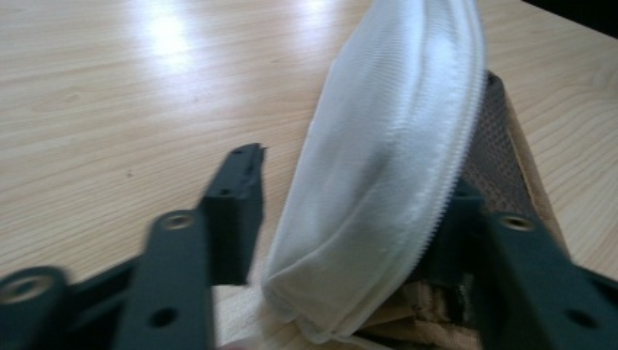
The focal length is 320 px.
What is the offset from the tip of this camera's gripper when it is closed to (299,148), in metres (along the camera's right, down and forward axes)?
(-0.011, -0.014, 0.107)

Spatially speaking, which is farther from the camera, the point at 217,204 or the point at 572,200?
the point at 572,200

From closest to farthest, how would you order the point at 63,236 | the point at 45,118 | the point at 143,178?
1. the point at 63,236
2. the point at 143,178
3. the point at 45,118

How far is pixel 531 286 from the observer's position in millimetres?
53

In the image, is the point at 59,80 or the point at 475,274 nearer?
the point at 475,274

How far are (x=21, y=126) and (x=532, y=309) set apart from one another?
26.9 centimetres

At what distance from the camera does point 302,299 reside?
0.352ft

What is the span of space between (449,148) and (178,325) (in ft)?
0.199

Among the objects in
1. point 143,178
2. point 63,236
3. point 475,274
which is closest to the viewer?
point 475,274

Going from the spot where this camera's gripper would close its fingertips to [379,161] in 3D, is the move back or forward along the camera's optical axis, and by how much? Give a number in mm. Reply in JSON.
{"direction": "back", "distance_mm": 30}

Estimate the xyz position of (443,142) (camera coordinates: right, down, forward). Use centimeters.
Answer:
(2.9, -0.7, 6.9)

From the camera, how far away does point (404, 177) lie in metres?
0.074

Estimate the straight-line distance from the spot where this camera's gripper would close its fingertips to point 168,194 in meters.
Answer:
0.109

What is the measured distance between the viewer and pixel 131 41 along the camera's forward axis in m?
0.283

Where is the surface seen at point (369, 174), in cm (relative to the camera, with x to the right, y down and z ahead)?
(1.5, 0.0, 8.0)

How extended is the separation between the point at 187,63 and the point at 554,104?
339mm

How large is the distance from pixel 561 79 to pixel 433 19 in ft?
1.139

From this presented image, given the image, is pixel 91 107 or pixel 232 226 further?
pixel 91 107

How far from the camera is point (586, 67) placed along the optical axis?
0.363 meters

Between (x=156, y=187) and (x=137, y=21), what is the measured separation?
0.224m

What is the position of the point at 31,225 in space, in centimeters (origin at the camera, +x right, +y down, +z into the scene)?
(-13.7, 2.5, 15.5)

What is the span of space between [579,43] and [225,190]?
53.5 centimetres

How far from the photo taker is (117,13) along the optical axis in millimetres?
316

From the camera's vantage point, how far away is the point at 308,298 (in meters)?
0.104

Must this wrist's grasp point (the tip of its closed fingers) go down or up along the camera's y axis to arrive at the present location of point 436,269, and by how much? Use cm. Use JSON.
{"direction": "down", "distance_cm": 2.9}

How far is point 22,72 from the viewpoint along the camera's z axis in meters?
0.236

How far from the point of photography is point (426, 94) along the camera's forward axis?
0.249ft
